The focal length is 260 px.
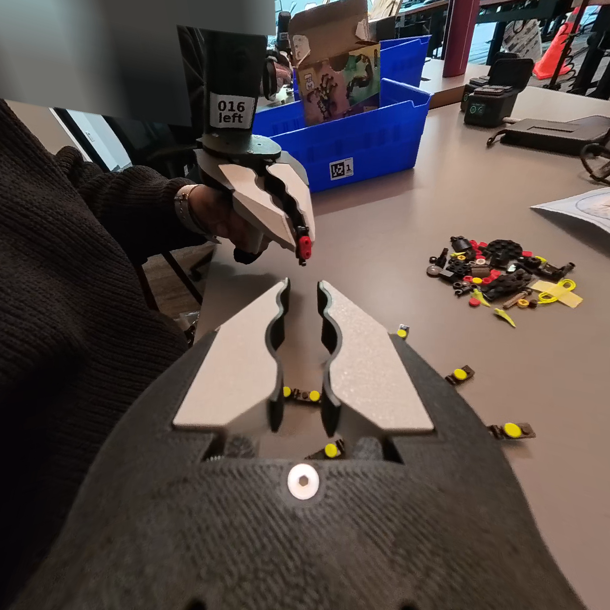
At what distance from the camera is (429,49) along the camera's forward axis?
3322mm

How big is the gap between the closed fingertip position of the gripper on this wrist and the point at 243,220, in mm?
131

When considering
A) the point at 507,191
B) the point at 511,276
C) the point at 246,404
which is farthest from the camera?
the point at 507,191

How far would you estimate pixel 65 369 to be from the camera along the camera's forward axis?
17.6cm

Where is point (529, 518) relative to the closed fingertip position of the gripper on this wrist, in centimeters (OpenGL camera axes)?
(4.3, -5.5, 10.4)

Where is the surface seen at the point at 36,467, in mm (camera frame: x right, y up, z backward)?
(-162, -98, -154)

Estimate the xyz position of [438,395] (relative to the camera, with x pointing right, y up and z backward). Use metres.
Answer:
(0.037, -0.025, -0.071)

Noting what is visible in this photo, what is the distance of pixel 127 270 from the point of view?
25.4 centimetres

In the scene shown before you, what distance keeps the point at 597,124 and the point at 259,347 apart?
2.233 feet

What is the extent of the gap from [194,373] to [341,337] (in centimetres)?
5.0

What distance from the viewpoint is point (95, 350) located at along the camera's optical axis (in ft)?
0.669

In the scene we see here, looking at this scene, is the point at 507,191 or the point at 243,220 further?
the point at 507,191

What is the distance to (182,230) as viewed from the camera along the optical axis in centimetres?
33.3

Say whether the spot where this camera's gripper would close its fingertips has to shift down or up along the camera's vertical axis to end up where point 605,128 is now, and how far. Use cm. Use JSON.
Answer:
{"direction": "up", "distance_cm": 24.8}

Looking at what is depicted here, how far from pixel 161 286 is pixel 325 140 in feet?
5.047

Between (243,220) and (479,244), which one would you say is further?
(479,244)

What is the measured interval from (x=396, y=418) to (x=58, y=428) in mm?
216

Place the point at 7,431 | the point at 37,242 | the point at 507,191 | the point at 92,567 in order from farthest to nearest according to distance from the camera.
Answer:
the point at 507,191 → the point at 37,242 → the point at 7,431 → the point at 92,567

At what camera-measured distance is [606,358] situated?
0.190m

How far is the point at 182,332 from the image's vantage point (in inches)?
11.62

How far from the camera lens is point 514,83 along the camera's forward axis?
482 millimetres

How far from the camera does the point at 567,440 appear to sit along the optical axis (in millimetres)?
162

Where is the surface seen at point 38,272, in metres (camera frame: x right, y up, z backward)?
(-0.189, 0.023, -0.182)

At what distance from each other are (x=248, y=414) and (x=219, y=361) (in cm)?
2.2

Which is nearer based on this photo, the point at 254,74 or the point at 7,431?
the point at 7,431

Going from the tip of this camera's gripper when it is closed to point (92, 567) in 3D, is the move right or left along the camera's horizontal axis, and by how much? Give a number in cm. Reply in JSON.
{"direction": "left", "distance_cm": 3.3}

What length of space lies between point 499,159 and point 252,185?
1.471 feet
